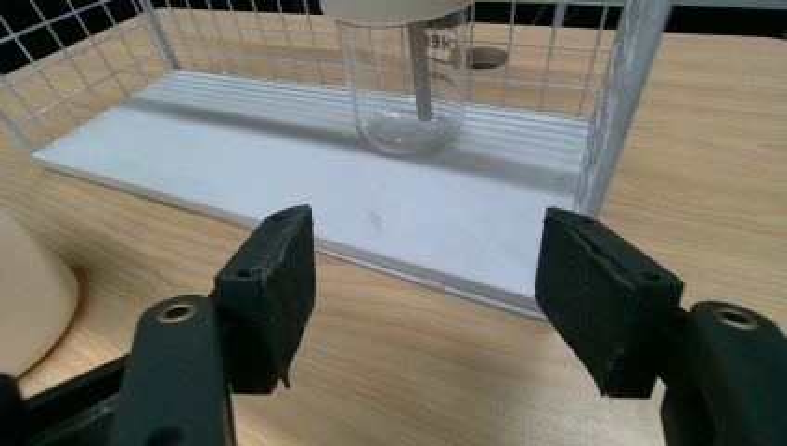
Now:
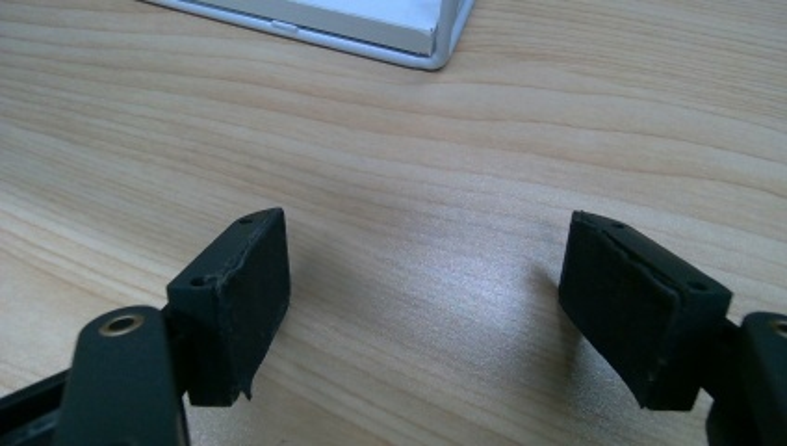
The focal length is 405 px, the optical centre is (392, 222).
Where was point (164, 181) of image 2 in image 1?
[358, 417]
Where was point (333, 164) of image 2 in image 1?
[483, 408]
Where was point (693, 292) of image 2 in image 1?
on the gripper
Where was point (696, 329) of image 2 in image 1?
on the gripper
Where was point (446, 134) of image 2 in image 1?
[570, 383]
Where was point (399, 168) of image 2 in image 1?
[536, 415]
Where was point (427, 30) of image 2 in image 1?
hidden
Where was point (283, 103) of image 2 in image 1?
[438, 348]
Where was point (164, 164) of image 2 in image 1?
[356, 402]
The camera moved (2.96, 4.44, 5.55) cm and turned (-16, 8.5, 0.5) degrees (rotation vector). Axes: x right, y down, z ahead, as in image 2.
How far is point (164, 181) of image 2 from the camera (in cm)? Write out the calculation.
Same point in image 1: (358, 417)
Lens distortion: small
Corrected for the turn = (358, 417) rotated by (16, -8.5, -0.5) degrees = (303, 294)
Parallax in x = 303 - 164 = 139 px
Pixels from centre = 303 - 392 = -89 px
Depth = (focal length · move right - pixels from centre · move ahead) / parallax = (405 · 2.96 - (-89) · 5.55) / 139 = (1198.8 - (-493.95)) / 139 = 1692.75 / 139 = 12.2 cm
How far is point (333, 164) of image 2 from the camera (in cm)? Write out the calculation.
Same point in image 1: (483, 408)
Lens distortion: small
Corrected for the turn = (483, 408) rotated by (16, -8.5, -0.5) degrees = (417, 281)
Parallax in y = 281 - 164 = 117 px
Pixels from centre = 281 - 222 = 59 px
Depth = (focal length · move down - pixels from centre · move ahead) / parallax = (405 · 4.44 - 59 · 5.55) / 117 = (1798.2 - 327.45) / 117 = 1470.75 / 117 = 12.6 cm
